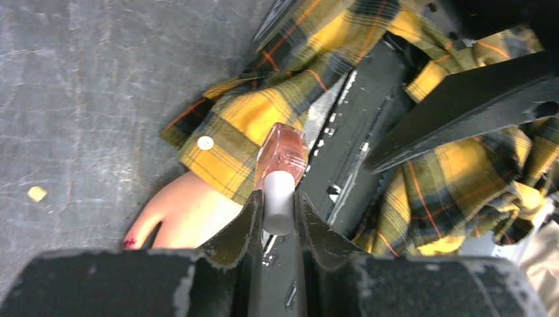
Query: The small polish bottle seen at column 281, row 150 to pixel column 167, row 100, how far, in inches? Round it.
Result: 6 inches
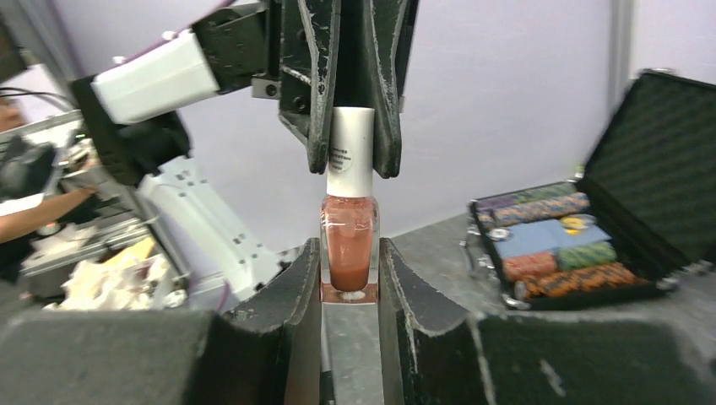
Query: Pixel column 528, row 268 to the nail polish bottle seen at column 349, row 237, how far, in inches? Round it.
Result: 19 inches
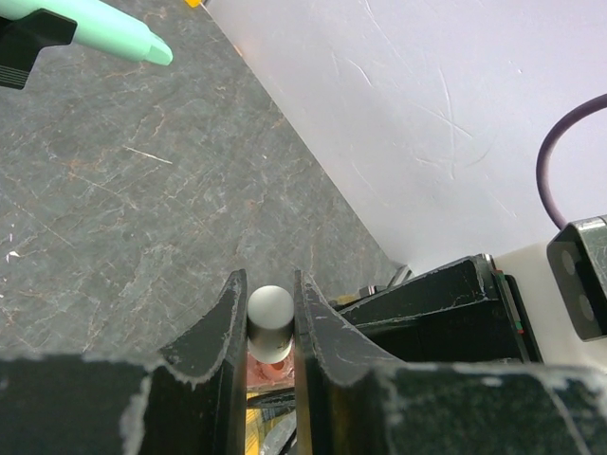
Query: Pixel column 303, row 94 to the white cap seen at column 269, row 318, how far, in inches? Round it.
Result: 31 inches
